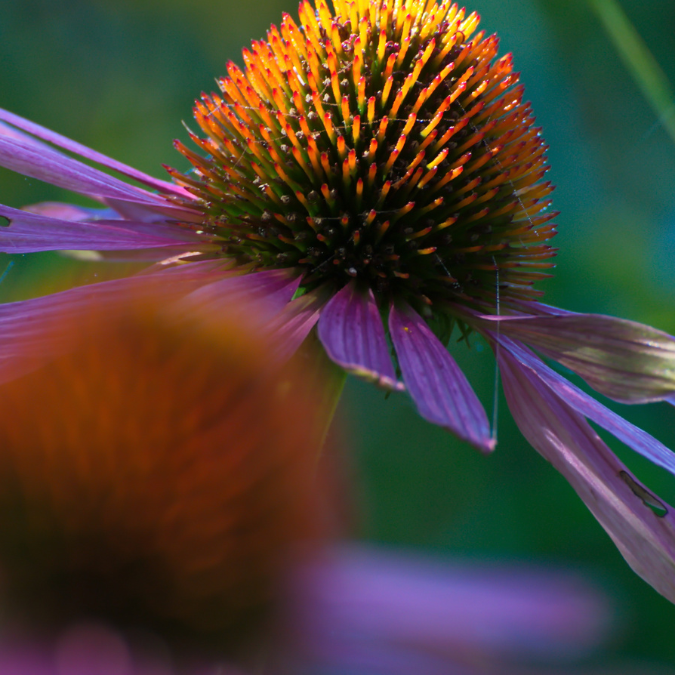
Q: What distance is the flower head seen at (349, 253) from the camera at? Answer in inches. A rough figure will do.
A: 4
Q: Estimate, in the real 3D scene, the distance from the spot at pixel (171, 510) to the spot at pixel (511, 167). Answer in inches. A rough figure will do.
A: 2
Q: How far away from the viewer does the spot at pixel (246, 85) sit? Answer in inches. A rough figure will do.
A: 4
